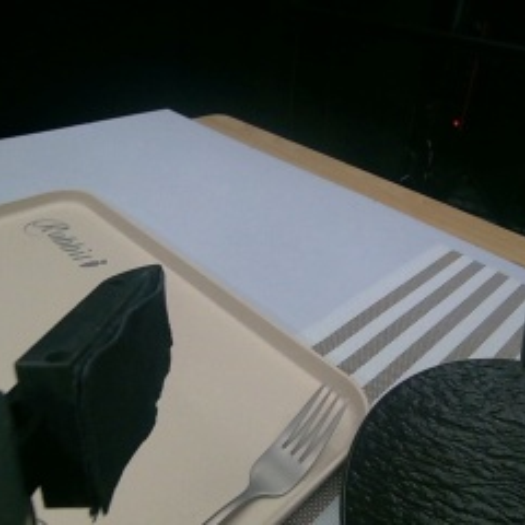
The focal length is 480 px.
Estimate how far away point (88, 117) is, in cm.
86.2
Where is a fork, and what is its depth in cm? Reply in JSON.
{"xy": [278, 469], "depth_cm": 24.1}
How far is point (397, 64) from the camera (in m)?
1.488
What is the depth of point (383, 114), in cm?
157.2
